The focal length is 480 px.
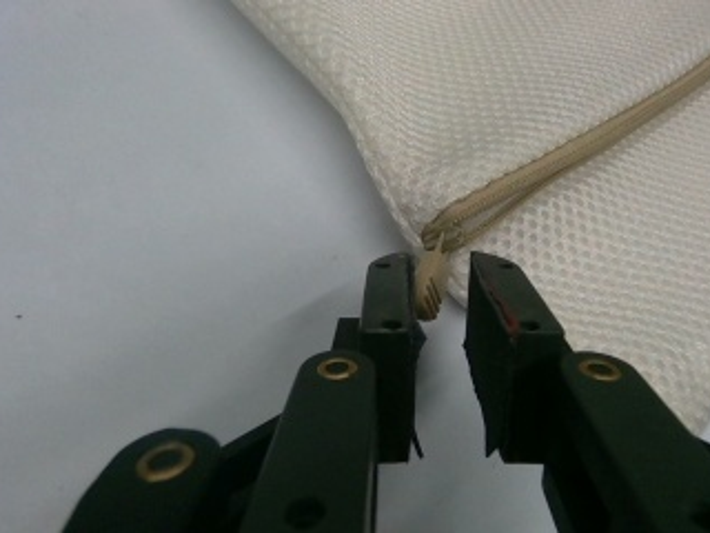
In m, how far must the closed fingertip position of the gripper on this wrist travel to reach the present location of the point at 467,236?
0.025

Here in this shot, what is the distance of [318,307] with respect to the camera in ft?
0.419

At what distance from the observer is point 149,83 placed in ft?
0.506

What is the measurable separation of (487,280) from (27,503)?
0.102 meters

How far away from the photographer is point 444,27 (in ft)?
0.571

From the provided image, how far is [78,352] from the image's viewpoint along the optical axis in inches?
4.56

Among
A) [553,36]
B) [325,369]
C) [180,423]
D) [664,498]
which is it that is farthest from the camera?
[553,36]

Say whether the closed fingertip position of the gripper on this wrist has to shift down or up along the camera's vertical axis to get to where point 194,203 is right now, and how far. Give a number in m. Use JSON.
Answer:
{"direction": "up", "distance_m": 0.025}

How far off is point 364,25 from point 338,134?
4.4cm

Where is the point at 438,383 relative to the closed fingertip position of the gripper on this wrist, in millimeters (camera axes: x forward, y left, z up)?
(10, -3, -22)

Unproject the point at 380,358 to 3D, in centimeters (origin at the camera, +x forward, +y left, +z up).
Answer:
(7.6, -0.4, -1.5)

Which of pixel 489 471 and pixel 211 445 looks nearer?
pixel 211 445

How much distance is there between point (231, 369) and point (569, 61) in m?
0.159

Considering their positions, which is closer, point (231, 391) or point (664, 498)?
point (664, 498)

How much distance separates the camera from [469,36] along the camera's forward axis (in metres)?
0.174

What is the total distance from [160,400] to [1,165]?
0.080 meters

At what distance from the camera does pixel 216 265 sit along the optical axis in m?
0.129

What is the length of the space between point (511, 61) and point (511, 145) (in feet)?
0.154

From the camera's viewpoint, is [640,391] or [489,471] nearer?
[640,391]

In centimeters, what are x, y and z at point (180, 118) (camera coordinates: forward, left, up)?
(14.9, 5.2, 4.4)

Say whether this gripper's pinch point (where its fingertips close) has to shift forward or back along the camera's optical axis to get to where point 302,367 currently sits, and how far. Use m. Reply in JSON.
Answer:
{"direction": "back", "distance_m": 0.040}

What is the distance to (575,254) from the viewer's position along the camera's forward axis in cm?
13.9

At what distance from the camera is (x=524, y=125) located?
0.496ft

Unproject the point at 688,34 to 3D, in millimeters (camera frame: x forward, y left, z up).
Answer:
(191, -141, 98)

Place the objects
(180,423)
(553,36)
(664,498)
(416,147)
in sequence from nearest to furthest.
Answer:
1. (664,498)
2. (180,423)
3. (416,147)
4. (553,36)

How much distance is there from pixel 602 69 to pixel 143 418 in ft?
0.613

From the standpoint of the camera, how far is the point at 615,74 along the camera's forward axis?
0.565ft
